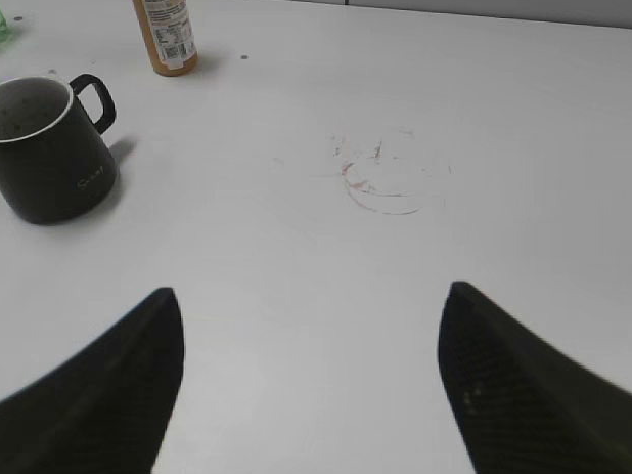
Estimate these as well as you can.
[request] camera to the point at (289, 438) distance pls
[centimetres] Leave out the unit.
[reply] 30.9
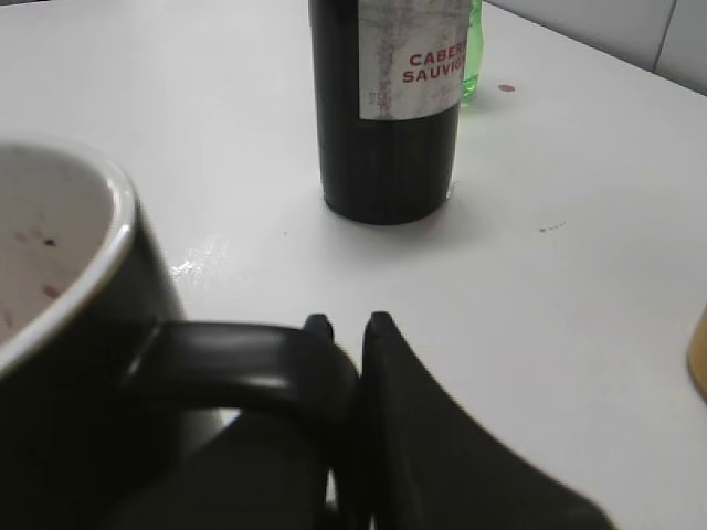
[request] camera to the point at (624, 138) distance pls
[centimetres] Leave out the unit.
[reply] 28.2
